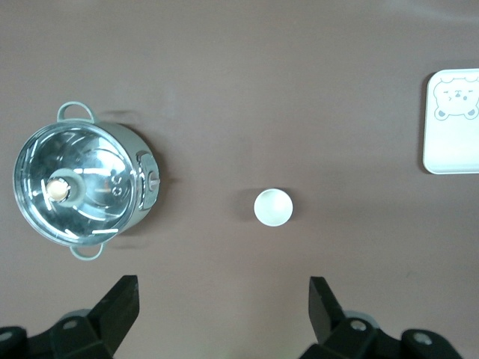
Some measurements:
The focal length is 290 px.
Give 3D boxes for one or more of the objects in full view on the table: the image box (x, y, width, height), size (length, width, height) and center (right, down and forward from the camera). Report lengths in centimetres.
electric cooking pot: [13, 102, 147, 158], [34.7, 25.7, 19.0], [-30.8, 3.3, 59.0] cm

